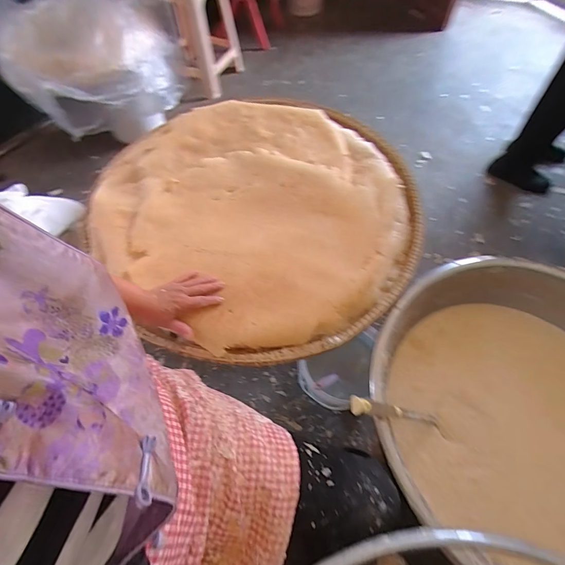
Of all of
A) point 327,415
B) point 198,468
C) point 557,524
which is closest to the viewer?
point 198,468

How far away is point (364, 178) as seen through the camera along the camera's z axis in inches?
31.98

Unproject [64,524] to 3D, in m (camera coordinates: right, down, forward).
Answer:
(-0.140, 0.155, 0.212)

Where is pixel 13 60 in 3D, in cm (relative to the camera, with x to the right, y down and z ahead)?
(-99.5, -82.0, 122.3)

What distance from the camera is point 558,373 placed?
2.219 feet

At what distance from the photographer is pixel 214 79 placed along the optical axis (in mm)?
1942

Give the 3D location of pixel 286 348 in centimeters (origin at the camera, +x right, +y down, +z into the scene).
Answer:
(0.7, 12.1, 61.1)

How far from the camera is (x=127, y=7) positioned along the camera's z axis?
1.443 metres

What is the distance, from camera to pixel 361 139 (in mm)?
906

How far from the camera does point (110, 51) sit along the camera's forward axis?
129.4cm

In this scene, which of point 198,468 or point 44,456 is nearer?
point 44,456

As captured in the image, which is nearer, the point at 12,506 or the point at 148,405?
the point at 12,506

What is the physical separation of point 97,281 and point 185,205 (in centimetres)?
57.8

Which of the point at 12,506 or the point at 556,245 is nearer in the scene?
the point at 12,506

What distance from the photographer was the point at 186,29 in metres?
2.067

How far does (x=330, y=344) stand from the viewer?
614mm

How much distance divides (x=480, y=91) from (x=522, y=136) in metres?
0.334

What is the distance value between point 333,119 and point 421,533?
962 millimetres

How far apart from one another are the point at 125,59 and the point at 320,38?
4.454 ft

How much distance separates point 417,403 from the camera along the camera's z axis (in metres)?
0.681

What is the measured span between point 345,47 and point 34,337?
2265 mm

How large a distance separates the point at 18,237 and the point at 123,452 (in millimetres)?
151

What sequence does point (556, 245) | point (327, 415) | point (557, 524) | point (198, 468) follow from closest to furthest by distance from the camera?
point (198, 468) < point (557, 524) < point (327, 415) < point (556, 245)
